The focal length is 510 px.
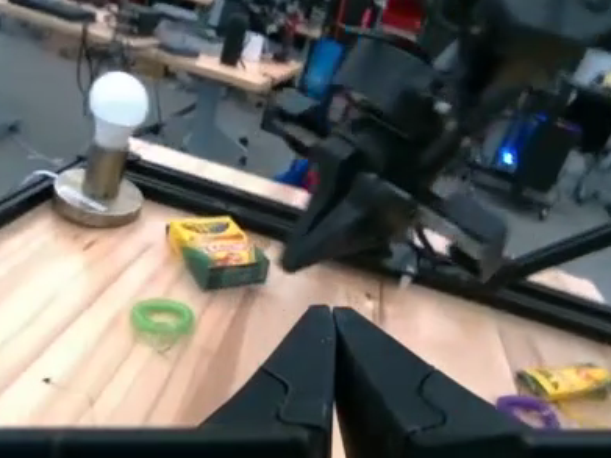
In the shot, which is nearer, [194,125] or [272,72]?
[272,72]

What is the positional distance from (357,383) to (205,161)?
2.418 ft

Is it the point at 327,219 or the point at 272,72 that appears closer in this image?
the point at 327,219

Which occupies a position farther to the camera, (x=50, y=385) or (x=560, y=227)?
(x=560, y=227)

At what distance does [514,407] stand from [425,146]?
281mm

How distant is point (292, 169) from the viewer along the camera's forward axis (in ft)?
7.261

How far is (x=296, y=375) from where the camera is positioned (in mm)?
73

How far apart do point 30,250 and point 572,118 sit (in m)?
4.063

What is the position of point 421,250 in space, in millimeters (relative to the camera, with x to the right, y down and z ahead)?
(143, 28, 635)

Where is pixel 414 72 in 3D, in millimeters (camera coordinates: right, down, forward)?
(58, -83, 273)

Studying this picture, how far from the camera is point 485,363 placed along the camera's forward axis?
0.506 meters

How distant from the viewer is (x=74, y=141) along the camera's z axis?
111.87 inches

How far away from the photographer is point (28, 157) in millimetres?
2521

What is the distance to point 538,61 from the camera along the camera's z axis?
28.0cm

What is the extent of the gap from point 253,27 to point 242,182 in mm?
1571

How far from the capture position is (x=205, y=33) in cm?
198.4

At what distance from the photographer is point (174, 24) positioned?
1974 millimetres
